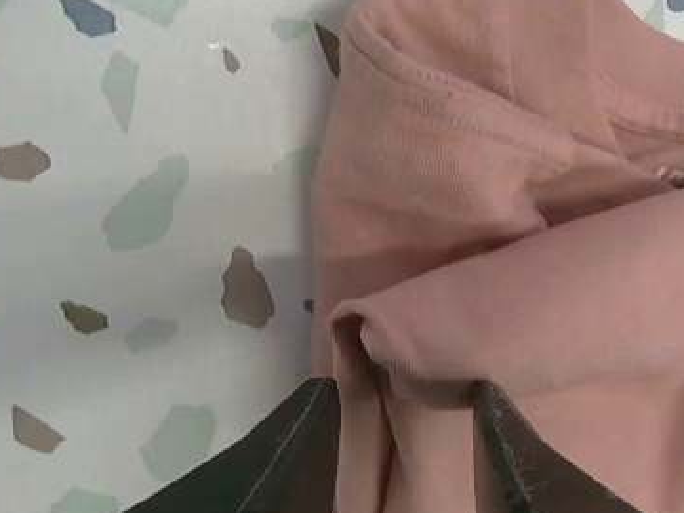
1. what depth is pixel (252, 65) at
0.166 m
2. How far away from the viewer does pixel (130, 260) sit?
0.169 m
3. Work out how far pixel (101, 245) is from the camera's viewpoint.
0.166 m
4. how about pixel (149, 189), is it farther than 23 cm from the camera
no
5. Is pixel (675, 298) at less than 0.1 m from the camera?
no
